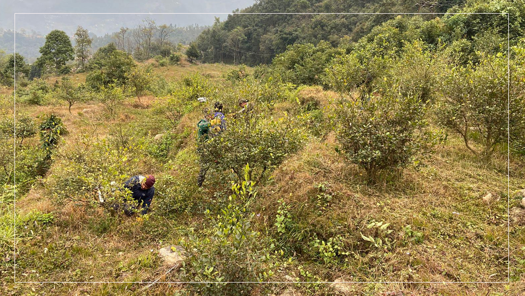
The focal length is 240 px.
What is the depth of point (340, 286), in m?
3.250
